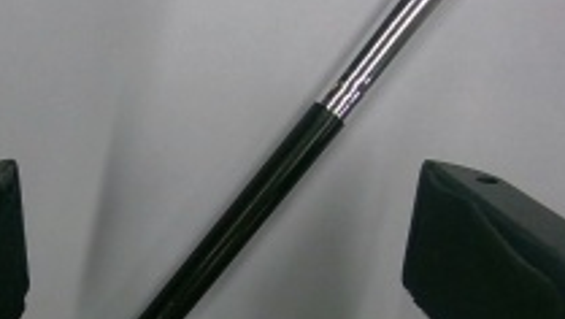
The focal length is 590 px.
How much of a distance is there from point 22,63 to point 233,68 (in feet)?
0.140

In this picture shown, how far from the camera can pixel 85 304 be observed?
0.386 ft

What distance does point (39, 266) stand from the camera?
0.116 m

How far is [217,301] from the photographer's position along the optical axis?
0.121 meters

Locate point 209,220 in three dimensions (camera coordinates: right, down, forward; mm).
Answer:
(-15, 13, 120)

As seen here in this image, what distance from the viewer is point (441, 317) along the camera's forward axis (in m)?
0.095

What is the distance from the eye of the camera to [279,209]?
0.401 feet

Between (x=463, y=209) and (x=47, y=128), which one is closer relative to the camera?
(x=463, y=209)

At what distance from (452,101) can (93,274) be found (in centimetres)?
8.1

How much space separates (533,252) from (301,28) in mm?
63

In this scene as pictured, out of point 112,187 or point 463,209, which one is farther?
point 112,187

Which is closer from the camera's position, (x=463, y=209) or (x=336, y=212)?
(x=463, y=209)

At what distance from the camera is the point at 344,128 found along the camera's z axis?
0.123 meters

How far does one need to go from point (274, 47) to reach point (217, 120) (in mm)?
18

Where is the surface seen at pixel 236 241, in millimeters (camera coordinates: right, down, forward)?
(-9, 17, 118)

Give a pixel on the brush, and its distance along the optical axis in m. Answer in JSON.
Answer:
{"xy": [214, 236], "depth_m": 0.119}

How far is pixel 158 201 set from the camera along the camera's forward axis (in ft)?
0.390

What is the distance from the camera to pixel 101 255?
0.386 feet
